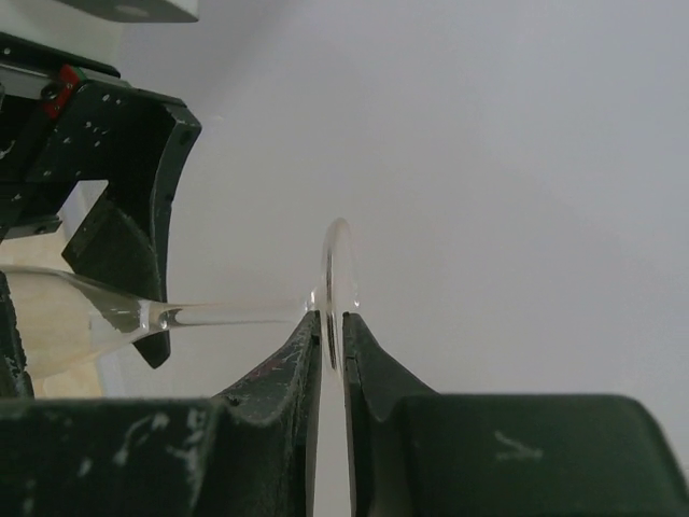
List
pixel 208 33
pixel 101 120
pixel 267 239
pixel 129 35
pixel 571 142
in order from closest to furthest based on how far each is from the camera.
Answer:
pixel 101 120 < pixel 571 142 < pixel 267 239 < pixel 208 33 < pixel 129 35

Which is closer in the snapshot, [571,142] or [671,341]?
[671,341]

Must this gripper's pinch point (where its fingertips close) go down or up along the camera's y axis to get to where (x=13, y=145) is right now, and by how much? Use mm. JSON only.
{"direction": "up", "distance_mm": 64}

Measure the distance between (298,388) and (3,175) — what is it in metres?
0.154

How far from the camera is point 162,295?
8.09 inches

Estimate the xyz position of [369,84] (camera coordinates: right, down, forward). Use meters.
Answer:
(0.029, -0.202, 0.478)

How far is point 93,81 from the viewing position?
150 mm

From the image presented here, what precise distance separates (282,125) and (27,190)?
37.1 cm

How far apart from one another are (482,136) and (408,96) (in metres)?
0.094

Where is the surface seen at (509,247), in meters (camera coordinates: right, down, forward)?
(0.163, -0.015, 0.414)

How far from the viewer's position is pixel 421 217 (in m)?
0.446

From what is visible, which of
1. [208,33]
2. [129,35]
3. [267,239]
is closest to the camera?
[267,239]

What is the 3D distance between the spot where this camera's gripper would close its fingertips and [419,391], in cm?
7.0

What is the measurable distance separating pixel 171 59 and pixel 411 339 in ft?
1.617

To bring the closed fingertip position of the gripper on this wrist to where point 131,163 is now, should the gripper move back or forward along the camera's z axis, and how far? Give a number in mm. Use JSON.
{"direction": "forward", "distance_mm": 44}

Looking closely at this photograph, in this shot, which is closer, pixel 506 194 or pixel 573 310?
pixel 573 310

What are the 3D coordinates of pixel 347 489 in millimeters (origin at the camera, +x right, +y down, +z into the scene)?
(3, 241, 444)

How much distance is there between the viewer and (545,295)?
400 mm

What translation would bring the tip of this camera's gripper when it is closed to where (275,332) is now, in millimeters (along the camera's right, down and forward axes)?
(-76, 61, 340)

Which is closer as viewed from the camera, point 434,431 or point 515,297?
point 434,431

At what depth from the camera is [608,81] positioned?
398 millimetres

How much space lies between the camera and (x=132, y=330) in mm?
204

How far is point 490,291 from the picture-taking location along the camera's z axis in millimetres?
417

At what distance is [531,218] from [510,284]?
6.8cm

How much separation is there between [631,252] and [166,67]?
603mm

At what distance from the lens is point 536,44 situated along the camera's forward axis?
422mm

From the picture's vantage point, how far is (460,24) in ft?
1.474
